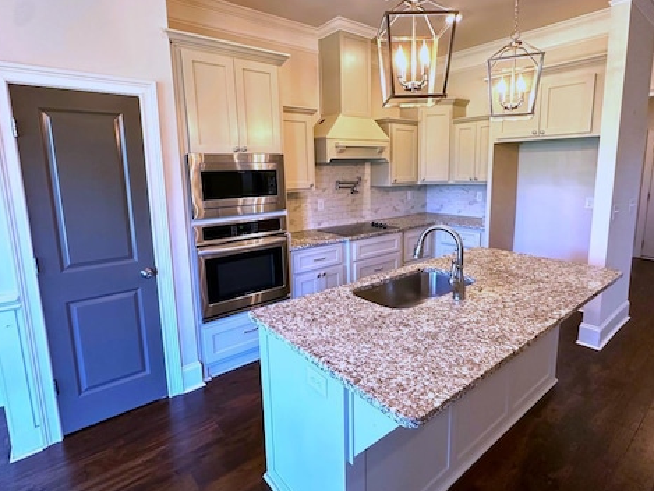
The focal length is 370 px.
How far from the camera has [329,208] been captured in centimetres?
402

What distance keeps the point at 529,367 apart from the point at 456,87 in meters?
3.52

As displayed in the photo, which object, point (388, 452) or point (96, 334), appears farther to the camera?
point (96, 334)

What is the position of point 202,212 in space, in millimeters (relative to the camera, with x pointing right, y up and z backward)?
(-846, 232, -2519)

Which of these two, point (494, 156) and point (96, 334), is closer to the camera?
point (96, 334)

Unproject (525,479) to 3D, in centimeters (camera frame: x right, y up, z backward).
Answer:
(98, -115, -183)

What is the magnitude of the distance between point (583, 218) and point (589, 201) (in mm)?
186

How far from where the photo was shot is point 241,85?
2.59m

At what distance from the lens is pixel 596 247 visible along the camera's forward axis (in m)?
2.92

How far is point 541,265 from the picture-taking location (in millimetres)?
2164

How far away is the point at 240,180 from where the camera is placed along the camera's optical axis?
8.82 feet

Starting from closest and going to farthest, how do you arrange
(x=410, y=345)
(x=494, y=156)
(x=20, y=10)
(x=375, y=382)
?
(x=375, y=382) < (x=410, y=345) < (x=20, y=10) < (x=494, y=156)

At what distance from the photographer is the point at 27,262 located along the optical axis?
196 centimetres

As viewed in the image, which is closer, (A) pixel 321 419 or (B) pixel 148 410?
(A) pixel 321 419

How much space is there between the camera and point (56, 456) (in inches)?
81.7

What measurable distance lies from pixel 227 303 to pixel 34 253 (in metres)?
1.18

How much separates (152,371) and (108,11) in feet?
7.16

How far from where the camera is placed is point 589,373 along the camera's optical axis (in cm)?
268

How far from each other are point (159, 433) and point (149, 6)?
2.53 m

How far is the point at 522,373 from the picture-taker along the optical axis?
2180 millimetres

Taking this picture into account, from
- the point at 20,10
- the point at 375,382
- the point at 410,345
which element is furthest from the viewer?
the point at 20,10

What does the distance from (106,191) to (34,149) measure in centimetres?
38

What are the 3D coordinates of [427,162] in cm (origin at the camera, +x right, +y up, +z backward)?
(121, 100, -430)
